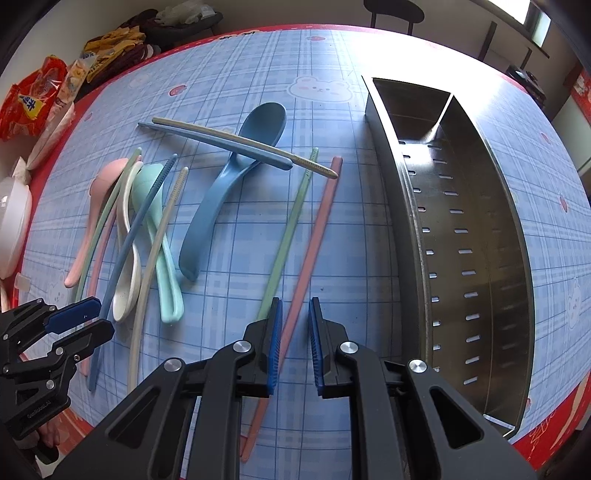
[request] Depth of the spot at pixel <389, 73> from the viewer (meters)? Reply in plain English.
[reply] Approximately 0.203 m.
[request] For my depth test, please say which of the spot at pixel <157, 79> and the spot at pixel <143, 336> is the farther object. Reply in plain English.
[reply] The spot at pixel <157, 79> is further.
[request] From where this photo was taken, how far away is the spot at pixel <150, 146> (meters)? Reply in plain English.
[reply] I'd estimate 0.189 m.
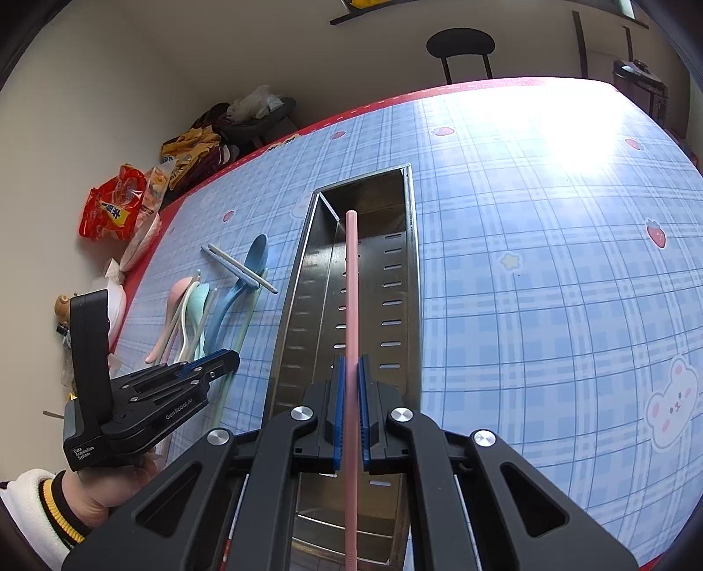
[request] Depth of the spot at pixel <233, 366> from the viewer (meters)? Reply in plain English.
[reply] Approximately 0.225 m.
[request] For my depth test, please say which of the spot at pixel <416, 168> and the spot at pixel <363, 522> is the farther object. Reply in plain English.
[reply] The spot at pixel <416, 168> is further.
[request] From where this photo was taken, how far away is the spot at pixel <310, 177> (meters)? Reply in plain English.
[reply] I'd estimate 0.351 m.
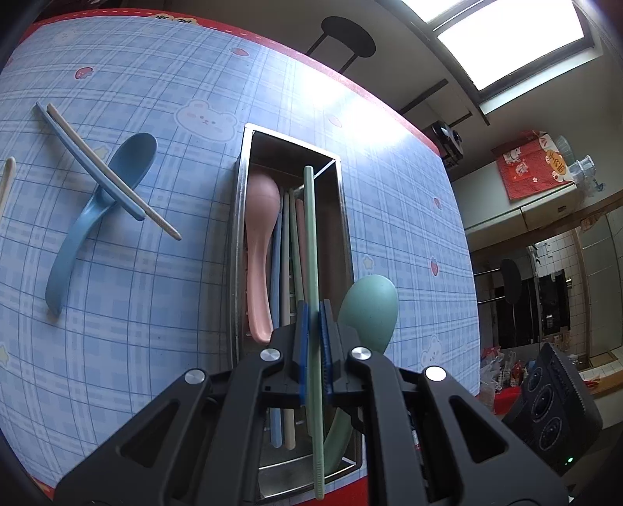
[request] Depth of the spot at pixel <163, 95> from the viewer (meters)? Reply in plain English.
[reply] Approximately 0.173 m.
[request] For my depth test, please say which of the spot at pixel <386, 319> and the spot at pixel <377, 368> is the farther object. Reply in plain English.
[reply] The spot at pixel <386, 319> is further.
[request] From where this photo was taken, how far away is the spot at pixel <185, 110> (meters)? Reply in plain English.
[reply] I'd estimate 0.185 m.
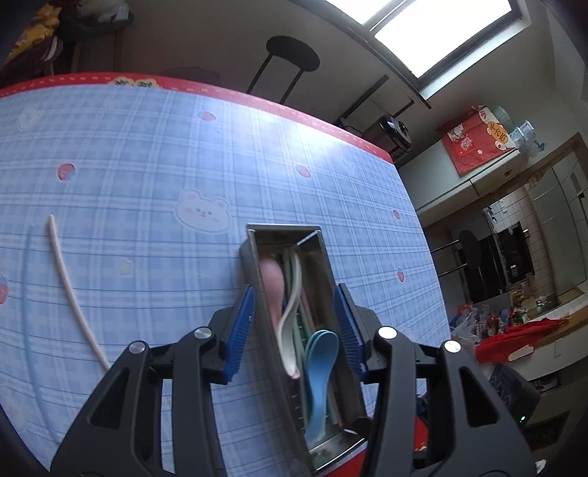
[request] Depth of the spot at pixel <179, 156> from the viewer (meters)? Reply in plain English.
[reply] Approximately 0.250 m.
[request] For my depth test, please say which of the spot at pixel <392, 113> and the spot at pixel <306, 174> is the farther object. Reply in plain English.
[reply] The spot at pixel <392, 113> is further.
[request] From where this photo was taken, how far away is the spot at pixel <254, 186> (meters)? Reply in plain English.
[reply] I'd estimate 0.298 m.
